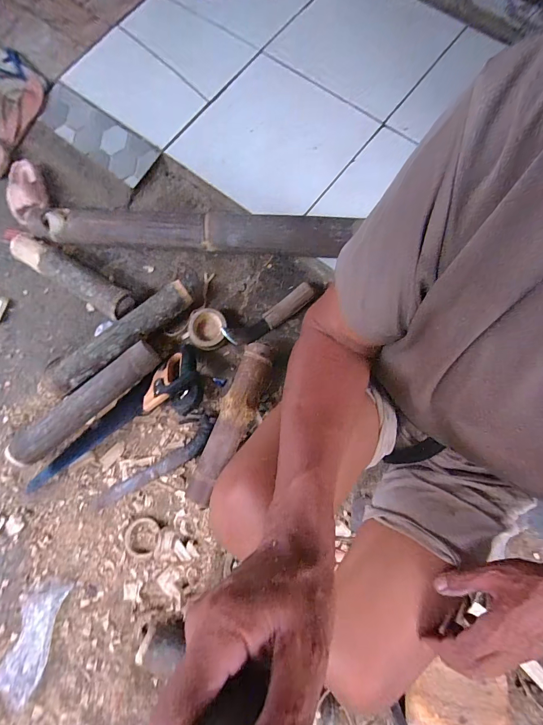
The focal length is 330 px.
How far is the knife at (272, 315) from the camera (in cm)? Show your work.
Edge pixels: (228, 341), (320, 288)
True span across the view ≈ 24.9 cm
Span in pixels = √((320 − 228)² + (341 − 288)²) = 106 px
Depth = focal length × true span ÷ span in pixels = 330 × 24.9 ÷ 106 = 77.5 cm
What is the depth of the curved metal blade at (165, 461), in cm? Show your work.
Edge pixels: (98, 508), (215, 418)
True span across the view ≈ 32.4 cm
Span in pixels = √((215 − 98)² + (508 − 418)²) = 148 px
Depth = focal length × true span ÷ span in pixels = 330 × 32.4 ÷ 148 = 72.2 cm
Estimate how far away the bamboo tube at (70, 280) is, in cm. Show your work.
Edge pixels: (6, 233), (129, 311)
True span across the view ≈ 34.4 cm
Span in pixels = √((129 − 6)² + (311 − 233)²) = 146 px
Depth = focal length × true span ÷ span in pixels = 330 × 34.4 ÷ 146 = 77.8 cm
